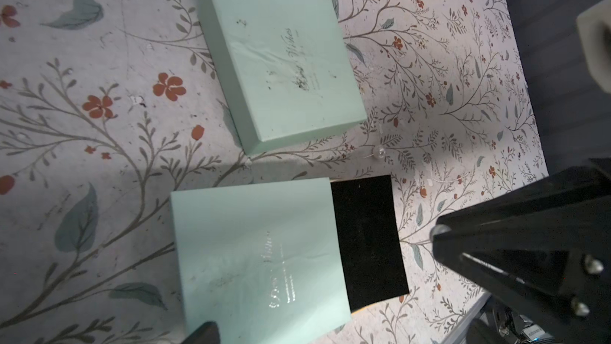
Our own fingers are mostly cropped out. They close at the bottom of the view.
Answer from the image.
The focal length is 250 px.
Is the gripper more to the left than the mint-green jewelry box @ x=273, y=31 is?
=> no
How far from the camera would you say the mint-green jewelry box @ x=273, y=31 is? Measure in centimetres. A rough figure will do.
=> about 16 cm
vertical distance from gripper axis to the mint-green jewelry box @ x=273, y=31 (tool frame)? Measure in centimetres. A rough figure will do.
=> 10 cm up
